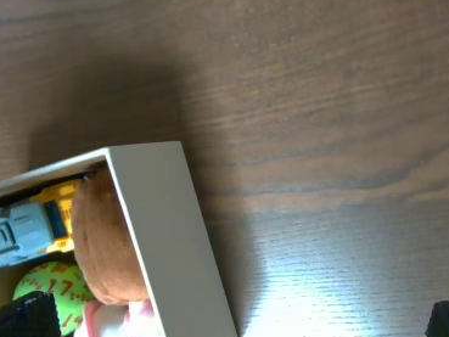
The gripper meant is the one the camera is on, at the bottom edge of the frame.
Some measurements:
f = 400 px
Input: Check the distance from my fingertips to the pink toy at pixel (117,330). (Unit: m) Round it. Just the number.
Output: 0.27
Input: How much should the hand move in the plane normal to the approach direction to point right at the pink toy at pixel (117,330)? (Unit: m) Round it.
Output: left by 0.10 / down by 0.18
